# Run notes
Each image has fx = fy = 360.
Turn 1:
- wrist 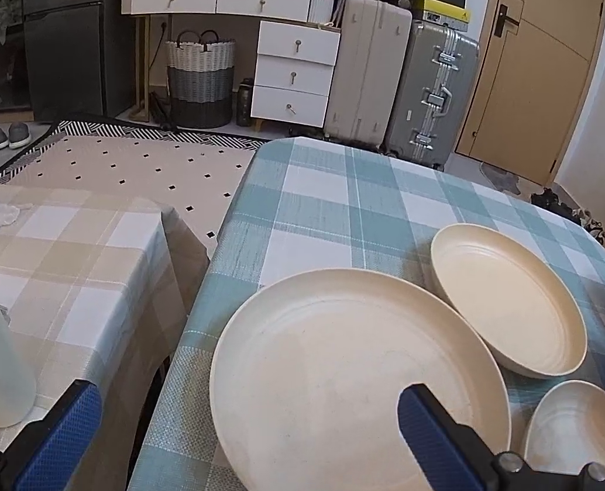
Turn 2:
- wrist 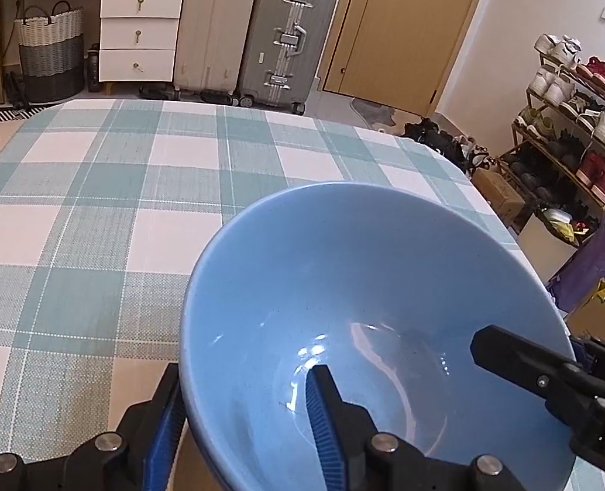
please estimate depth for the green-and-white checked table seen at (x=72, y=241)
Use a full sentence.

The green-and-white checked table seen at (x=72, y=241) has a depth from the camera of 29.7 centimetres.

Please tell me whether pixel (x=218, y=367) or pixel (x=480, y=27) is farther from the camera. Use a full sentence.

Between pixel (x=218, y=367) and pixel (x=480, y=27), the greater distance from the camera belongs to pixel (x=480, y=27).

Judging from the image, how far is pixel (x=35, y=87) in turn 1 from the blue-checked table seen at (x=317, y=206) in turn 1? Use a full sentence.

A string stretched from pixel (x=35, y=87) in turn 1 to the blue-checked table seen at (x=317, y=206) in turn 1 would measure 227.7 centimetres.

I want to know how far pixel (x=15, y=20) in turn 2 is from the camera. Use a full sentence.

The camera sees pixel (x=15, y=20) in turn 2 at a depth of 118.3 centimetres.

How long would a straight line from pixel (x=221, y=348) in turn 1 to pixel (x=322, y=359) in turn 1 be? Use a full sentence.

Pixel (x=221, y=348) in turn 1 and pixel (x=322, y=359) in turn 1 sit about 8.5 centimetres from each other.

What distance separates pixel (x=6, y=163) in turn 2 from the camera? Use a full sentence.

The distance from the camera to pixel (x=6, y=163) in turn 2 is 34.9 centimetres.

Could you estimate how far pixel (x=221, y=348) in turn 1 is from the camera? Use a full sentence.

In camera coordinates, pixel (x=221, y=348) in turn 1 has a depth of 22.7 centimetres.

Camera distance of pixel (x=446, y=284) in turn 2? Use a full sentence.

The camera's distance to pixel (x=446, y=284) in turn 2 comes out to 20.3 centimetres.

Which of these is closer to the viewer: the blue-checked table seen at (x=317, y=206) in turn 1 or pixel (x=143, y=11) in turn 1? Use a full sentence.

The nearer to the camera, of the blue-checked table seen at (x=317, y=206) in turn 1 and pixel (x=143, y=11) in turn 1, is the blue-checked table seen at (x=317, y=206) in turn 1.

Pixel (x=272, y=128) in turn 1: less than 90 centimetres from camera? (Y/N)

N

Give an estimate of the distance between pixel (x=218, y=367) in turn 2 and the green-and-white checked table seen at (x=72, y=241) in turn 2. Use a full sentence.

The segment joining pixel (x=218, y=367) in turn 2 and the green-and-white checked table seen at (x=72, y=241) in turn 2 has a length of 25.6 centimetres.

